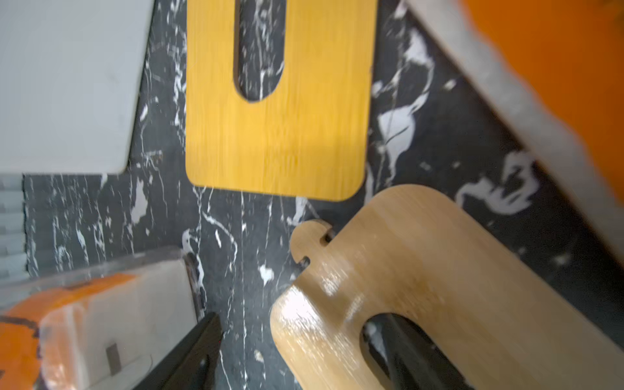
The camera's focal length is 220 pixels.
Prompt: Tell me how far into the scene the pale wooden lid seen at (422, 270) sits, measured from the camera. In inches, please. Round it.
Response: about 4 inches

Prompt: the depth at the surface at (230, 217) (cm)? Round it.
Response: about 14 centimeters

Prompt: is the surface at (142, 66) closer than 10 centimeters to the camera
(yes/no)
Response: no

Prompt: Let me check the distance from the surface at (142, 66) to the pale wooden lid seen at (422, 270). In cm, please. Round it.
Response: about 24 centimeters

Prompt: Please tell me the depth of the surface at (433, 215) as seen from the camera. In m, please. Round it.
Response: about 0.09 meters

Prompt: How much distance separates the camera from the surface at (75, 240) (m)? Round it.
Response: about 0.28 meters

